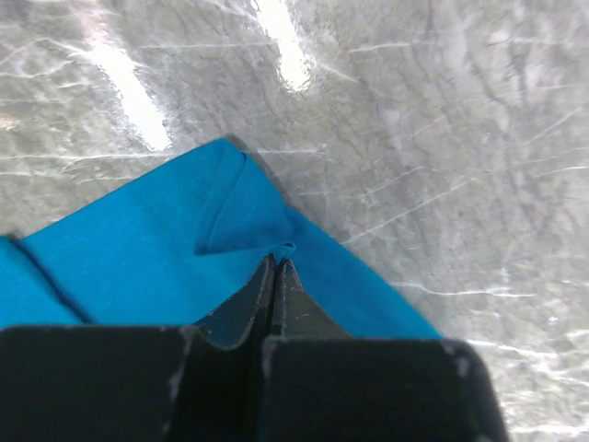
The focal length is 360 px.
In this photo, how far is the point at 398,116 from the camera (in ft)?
0.62

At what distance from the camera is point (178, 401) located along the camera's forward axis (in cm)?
3.4

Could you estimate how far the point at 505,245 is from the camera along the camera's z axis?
0.23 meters

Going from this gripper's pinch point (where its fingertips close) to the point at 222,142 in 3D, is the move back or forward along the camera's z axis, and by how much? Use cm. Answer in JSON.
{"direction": "forward", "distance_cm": 3.6}

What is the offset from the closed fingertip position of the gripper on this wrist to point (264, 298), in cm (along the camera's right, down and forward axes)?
(-0.2, 0.3, -4.9)

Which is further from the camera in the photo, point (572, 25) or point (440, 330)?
point (440, 330)

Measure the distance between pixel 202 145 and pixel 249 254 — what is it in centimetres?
6.7

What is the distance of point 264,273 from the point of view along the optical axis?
0.402 feet

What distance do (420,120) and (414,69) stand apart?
0.085 ft

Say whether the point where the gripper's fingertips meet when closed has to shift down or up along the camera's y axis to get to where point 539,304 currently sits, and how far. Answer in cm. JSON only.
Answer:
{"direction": "down", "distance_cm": 4.1}

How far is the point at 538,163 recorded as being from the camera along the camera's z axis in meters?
0.21

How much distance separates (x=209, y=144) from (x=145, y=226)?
59 mm

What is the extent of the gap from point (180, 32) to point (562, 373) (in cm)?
36.5

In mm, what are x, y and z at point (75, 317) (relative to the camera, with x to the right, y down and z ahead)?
(-129, 56, 211)

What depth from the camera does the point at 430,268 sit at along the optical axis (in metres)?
0.23

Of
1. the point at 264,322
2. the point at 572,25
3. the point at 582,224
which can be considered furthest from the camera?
the point at 582,224

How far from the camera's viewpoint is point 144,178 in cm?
18.8

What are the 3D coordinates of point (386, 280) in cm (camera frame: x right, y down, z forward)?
(6.1, 3.7, 23.3)

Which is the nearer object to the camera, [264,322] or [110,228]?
[264,322]

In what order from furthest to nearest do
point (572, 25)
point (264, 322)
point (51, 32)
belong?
point (572, 25) > point (51, 32) > point (264, 322)

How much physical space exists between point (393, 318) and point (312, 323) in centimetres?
17.8

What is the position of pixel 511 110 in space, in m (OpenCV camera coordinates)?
(0.120, -0.062, 0.196)

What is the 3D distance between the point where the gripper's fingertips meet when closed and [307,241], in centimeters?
6.7

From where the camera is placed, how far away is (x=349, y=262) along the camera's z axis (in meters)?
0.22

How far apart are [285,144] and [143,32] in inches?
3.28

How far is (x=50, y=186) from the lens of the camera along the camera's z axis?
18.6 centimetres

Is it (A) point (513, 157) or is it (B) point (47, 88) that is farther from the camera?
(A) point (513, 157)
